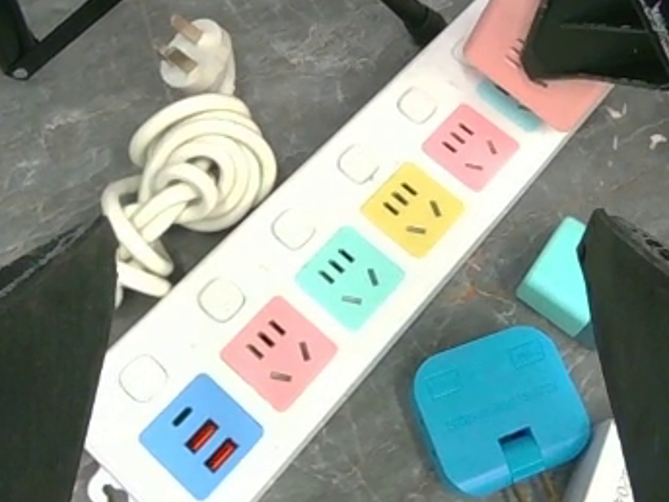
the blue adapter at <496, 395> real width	65 millimetres
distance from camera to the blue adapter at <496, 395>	341 millimetres
